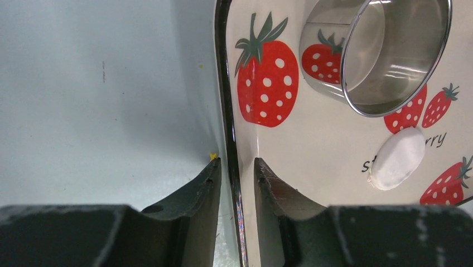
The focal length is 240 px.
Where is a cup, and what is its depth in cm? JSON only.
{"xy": [373, 41], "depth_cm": 14.9}
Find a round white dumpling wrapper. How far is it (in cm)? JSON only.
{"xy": [401, 153], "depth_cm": 21.0}
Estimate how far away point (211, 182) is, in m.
0.103
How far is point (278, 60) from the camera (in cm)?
13.4
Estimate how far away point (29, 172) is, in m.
0.114
